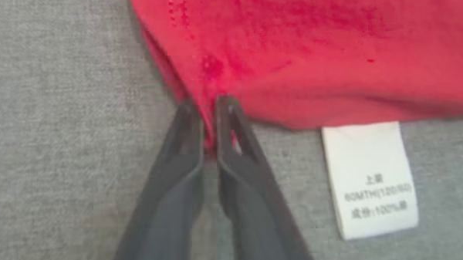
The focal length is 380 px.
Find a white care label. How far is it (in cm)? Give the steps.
Pixel: (371, 179)
Edge pixels: (362, 125), (380, 235)
Size in the image = √((380 - 362)² + (235 - 125)²) = 111 px
Actual size ≈ 3.2 cm
Depth = focal length · actual size / size in the image = 380 · 3.2 / 111 = 11.0 cm
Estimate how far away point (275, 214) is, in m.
0.07
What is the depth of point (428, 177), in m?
0.12
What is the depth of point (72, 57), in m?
0.11
